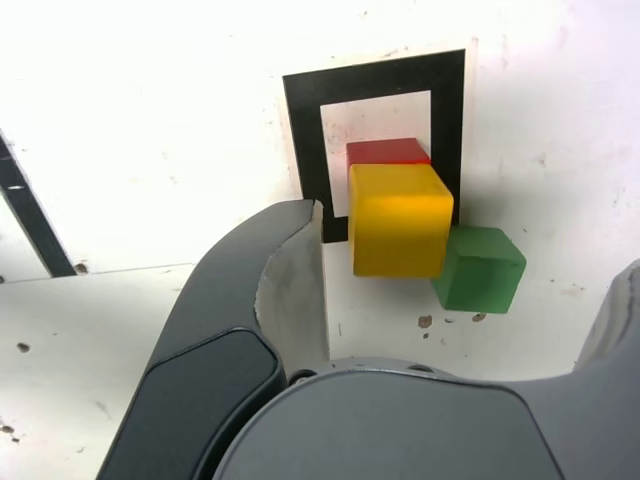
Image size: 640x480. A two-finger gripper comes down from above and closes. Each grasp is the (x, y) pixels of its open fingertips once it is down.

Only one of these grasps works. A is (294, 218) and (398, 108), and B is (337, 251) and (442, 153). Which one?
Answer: B

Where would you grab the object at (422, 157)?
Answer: [[326, 207], [455, 206]]

